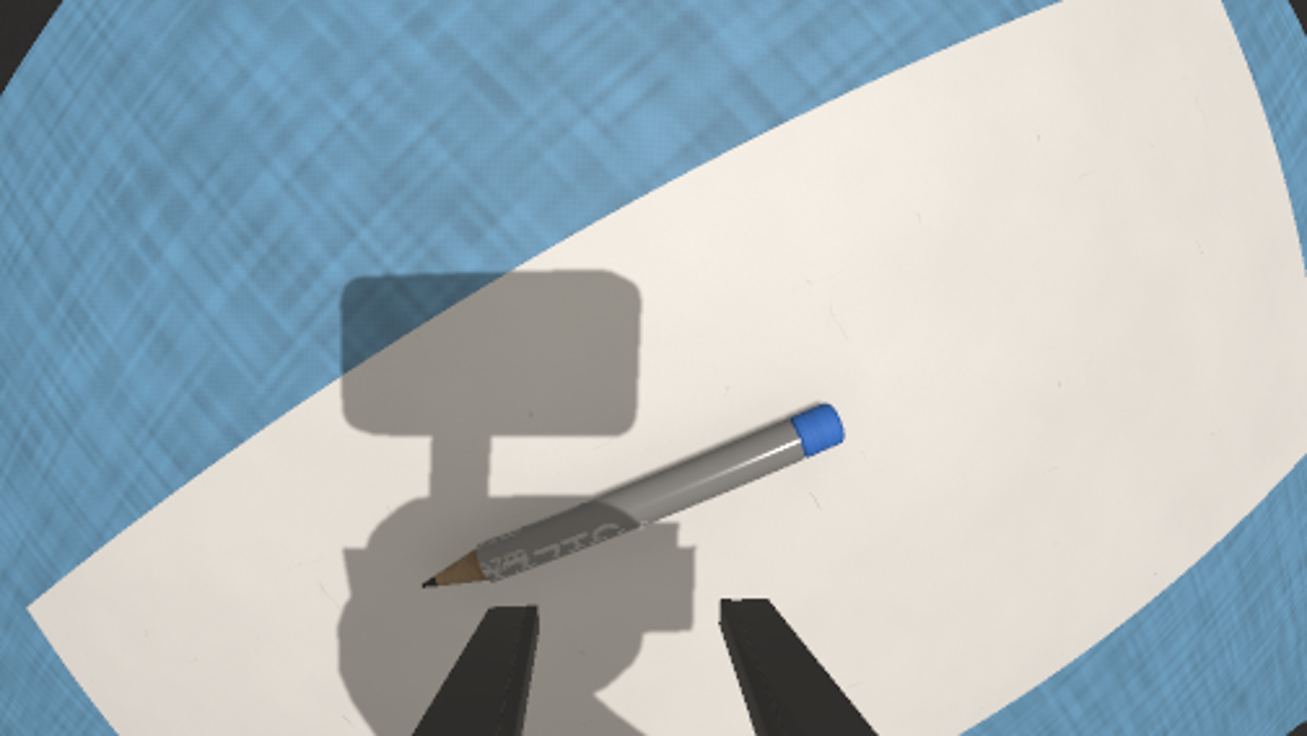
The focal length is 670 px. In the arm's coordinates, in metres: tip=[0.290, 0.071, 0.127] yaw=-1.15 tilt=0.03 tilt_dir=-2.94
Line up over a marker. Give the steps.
Marker: pixel (649, 498)
Where the gripper would land: (622, 510)
Error right in the picture ≈ 0.006 m
Error up in the picture ≈ 0.003 m
Picture right, in the arm's axes = (cos(yaw), sin(yaw)) = (cos(-1.15), sin(-1.15)) = (0.408, -0.913)
Picture up, in the arm's axes = (-sin(yaw), cos(yaw)) = (0.913, 0.408)
Move = error right × picture right + error up × picture up = 0.006 × (0.408, -0.913) + 0.003 × (0.913, 0.408) = (0.005, -0.004) m
New position = tip + move = (0.290, 0.071) + (0.005, -0.004) = (0.295, 0.067) m
Length of the move = √(0.005² + (-0.004)²) = 0.006 m
Lined up before moving (within 0.02 m)? 0.006 < 0.02, so yes
